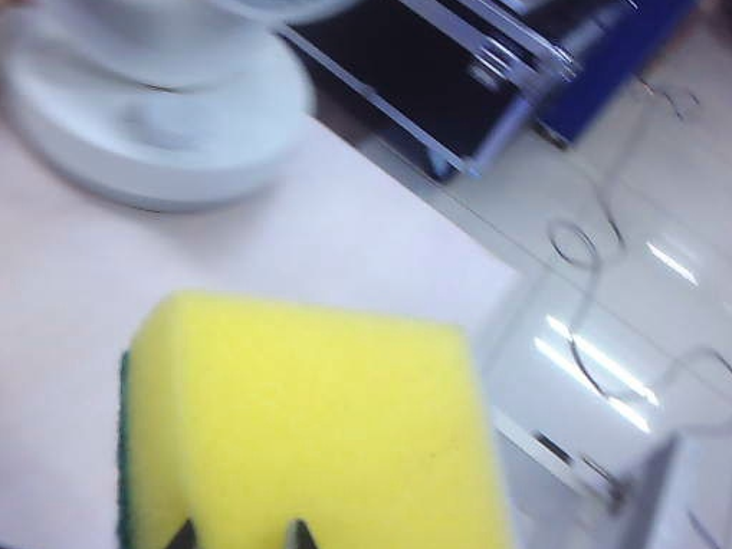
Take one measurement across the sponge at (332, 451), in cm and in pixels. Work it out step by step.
Physical size: about 7.1 cm
Edge pixels: (118, 451), (493, 451)
Size in pixels = 493 - 118 = 375 px
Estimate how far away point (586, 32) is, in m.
1.539
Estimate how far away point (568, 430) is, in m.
1.418
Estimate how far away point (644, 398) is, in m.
1.552
